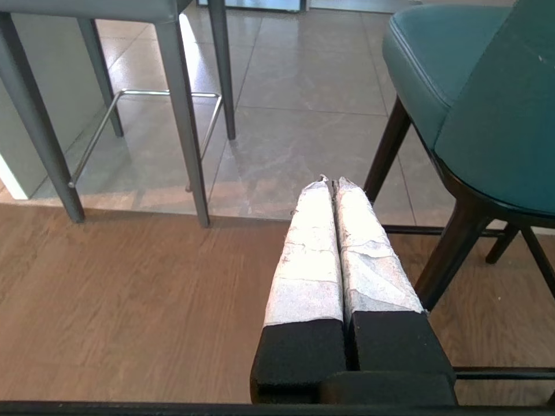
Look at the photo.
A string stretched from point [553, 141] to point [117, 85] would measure 1.65 m.
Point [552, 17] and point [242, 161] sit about 1.07 m from each other.
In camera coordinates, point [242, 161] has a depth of 1.26 m.
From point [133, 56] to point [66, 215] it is 1.03 m.
